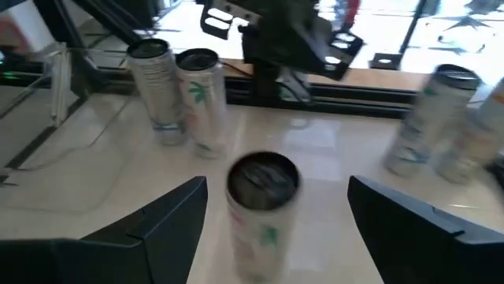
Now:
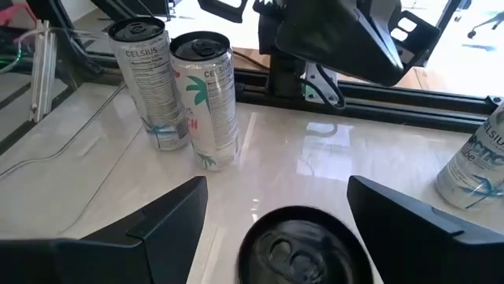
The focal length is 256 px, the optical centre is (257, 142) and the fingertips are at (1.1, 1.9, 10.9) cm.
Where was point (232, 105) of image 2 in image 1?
[224, 104]
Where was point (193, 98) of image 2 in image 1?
[193, 98]
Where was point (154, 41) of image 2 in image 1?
[162, 57]
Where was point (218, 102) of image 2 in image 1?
[213, 101]
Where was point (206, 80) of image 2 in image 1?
[204, 84]
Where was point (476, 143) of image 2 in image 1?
[406, 124]
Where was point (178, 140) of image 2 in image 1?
[180, 135]
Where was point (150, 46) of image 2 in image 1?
[159, 61]
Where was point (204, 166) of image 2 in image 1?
[203, 154]
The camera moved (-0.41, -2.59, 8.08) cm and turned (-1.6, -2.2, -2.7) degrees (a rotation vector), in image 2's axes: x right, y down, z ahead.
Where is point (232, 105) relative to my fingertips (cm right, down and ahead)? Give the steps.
Match in image 1: (224, 104)
Lens distortion: small
With the camera's turn undone = (224, 104) rotated by (1.6, 2.2, 2.7) degrees = (236, 96)
Disparity in y = 96 - 105 = -9 px, too small to triangulate
Depth by eye: about 26.9 cm
Right of the camera = (x - centre x) * depth / focal length = (232 - 257) * 26.9 / 256 = -2.6 cm
Down from the camera = (y - centre y) * depth / focal length = (105 - 142) * 26.9 / 256 = -3.9 cm
Offset = (right, down, depth) - fingertips = (-2.6, -3.9, 26.9) - (1.1, 1.9, 10.9) = (-3.7, -5.8, 16.0) cm
Is that point where the fingertips would close? no
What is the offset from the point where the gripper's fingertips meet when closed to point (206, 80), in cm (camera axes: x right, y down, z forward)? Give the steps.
Match in image 1: (204, 84)
Lens distortion: small, but the shift is too small to rely on once the turn is undone
Depth by eye: about 22.4 cm
Right of the camera = (x - centre x) * depth / focal length = (206 - 257) * 22.4 / 256 = -4.5 cm
Down from the camera = (y - centre y) * depth / focal length = (80 - 142) * 22.4 / 256 = -5.4 cm
Offset = (right, down, depth) - fingertips = (-4.5, -5.4, 22.4) - (1.1, 1.9, 10.9) = (-5.6, -7.3, 11.5) cm
Is that point where the fingertips would close? no
